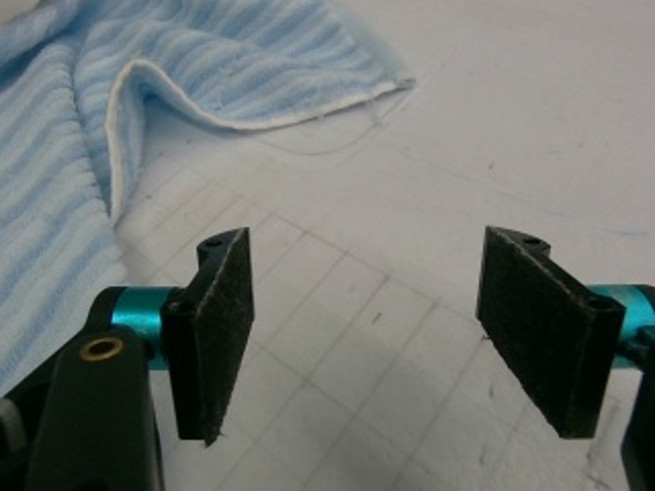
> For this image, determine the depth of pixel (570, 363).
71 mm.
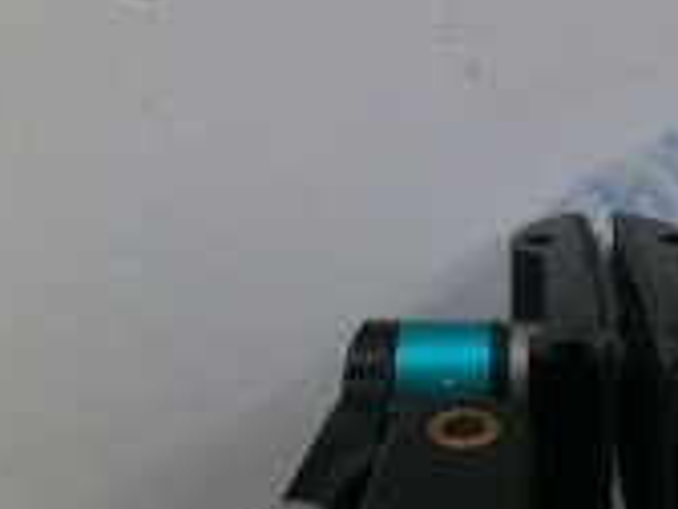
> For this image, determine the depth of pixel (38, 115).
145 mm.
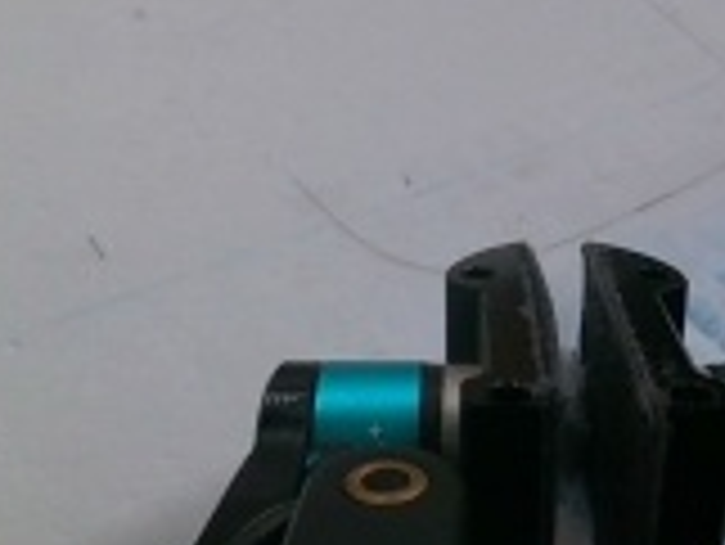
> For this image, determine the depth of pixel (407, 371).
85 mm.
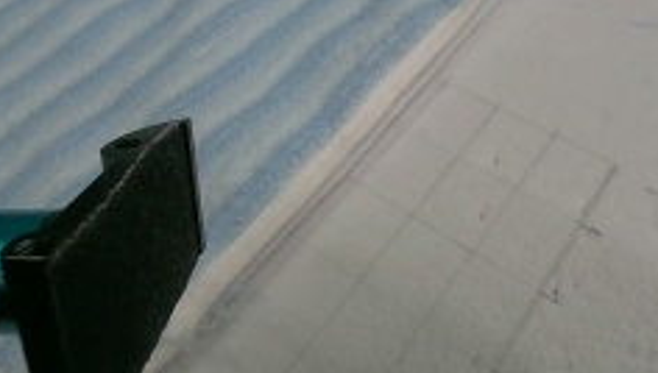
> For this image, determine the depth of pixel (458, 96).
190 mm.
